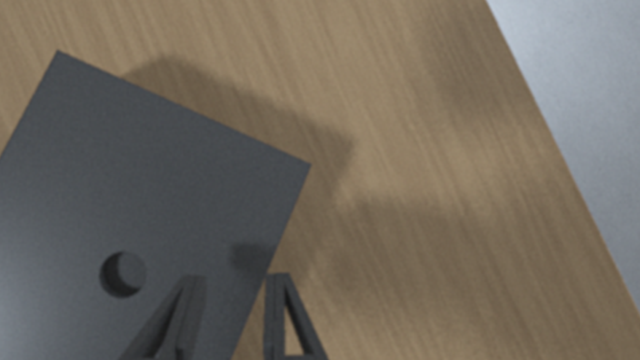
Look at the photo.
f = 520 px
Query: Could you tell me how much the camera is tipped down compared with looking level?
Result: 76 deg
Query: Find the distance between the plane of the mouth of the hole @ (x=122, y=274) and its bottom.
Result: 0.6 cm
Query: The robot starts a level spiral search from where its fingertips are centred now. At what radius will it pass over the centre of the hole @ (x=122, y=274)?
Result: 2.5 cm
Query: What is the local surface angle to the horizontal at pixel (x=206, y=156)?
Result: 0 deg
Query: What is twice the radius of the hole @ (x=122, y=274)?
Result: 1.1 cm
